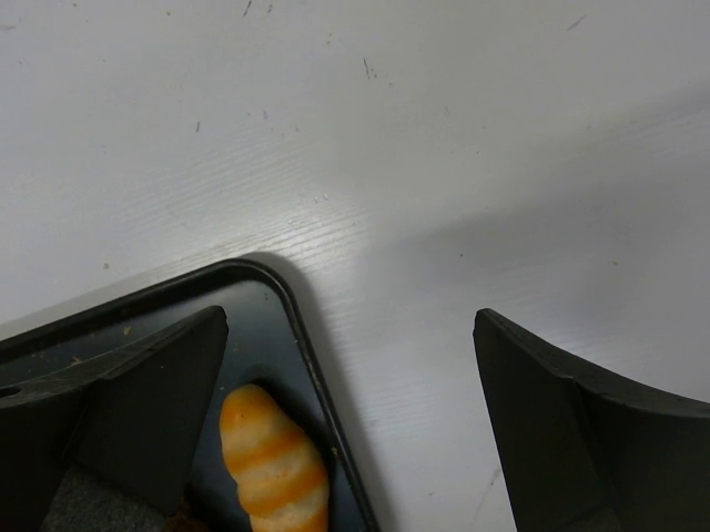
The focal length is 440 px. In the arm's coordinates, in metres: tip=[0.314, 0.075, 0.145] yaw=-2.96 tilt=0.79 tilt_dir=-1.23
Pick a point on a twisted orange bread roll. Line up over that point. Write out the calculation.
Twisted orange bread roll: pixel (274, 464)
Where the gripper would land: (391, 274)
Error right in the image: about -0.067 m
Error up in the image: about -0.117 m
Image right, in the arm's axes = (cos(yaw), sin(yaw)) = (cos(-2.96), sin(-2.96)) = (-0.984, -0.181)
Image up, in the arm's axes = (-sin(yaw), cos(yaw)) = (0.181, -0.984)
Move = error right * image right + error up * image up = -0.067 * (-0.984, -0.181) + (-0.117) * (0.181, -0.984) = (0.045, 0.127) m
Target = tip + move = (0.314, 0.075) + (0.045, 0.127) = (0.359, 0.202) m
Distance to move = sqrt(0.045^2 + 0.127^2) = 0.135 m
Lined up before the move (within 0.02 m)? 0.135 >= 0.02, so no
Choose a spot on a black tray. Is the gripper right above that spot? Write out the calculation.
Black tray: pixel (270, 351)
Where the gripper would land: (391, 274)
Error right in the image: about -0.080 m
Error up in the image: about -0.053 m
Image right, in the arm's axes = (cos(yaw), sin(yaw)) = (cos(-2.96), sin(-2.96)) = (-0.984, -0.181)
Image up, in the arm's axes = (-sin(yaw), cos(yaw)) = (0.181, -0.984)
Move = error right * image right + error up * image up = -0.080 * (-0.984, -0.181) + (-0.053) * (0.181, -0.984) = (0.069, 0.067) m
Target = tip + move = (0.314, 0.075) + (0.069, 0.067) = (0.383, 0.142) m
Distance to move = sqrt(0.069^2 + 0.067^2) = 0.096 m
Lined up (within 0.02 m)? 0.096 >= 0.02, so no
